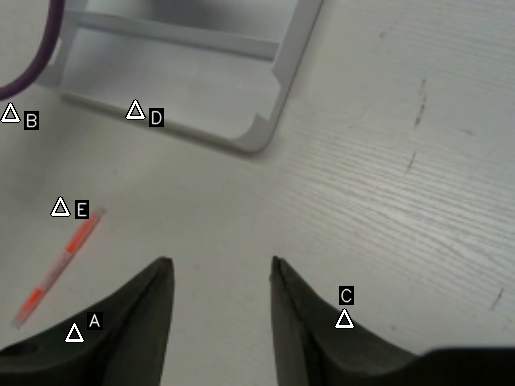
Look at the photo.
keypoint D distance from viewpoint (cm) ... 42.5
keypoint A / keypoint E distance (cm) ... 39.4
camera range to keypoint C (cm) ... 9.5
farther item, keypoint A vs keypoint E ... keypoint E
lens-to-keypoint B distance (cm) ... 50.3
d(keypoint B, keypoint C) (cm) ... 51.8
